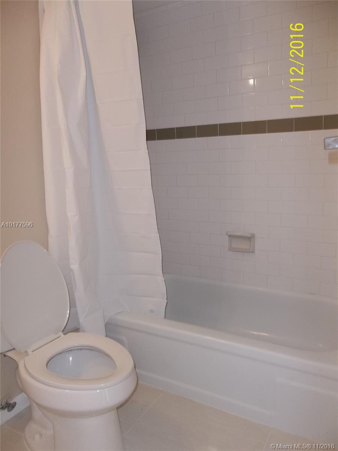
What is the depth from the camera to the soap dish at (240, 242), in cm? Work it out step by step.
Edges: (228, 242), (255, 242)
Actual span across the line of sight ≈ 17.6 cm
Apparent span = 255 − 228 = 27 px
Focal length ≈ 350 px
Distance = focal length × actual span ÷ apparent span = 350 × 17.6 ÷ 27 = 228.1 cm
